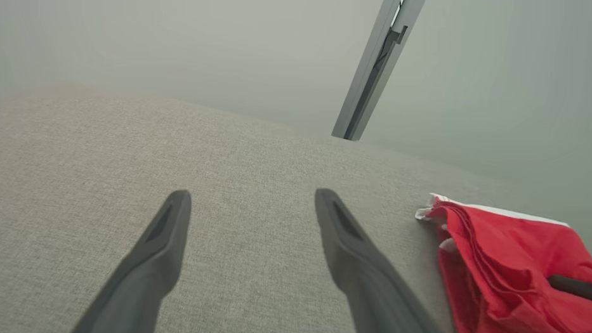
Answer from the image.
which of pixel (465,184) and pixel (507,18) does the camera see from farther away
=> pixel (507,18)
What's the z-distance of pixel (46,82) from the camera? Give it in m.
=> about 0.70 metres
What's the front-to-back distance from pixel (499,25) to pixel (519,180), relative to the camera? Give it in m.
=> about 0.17 metres
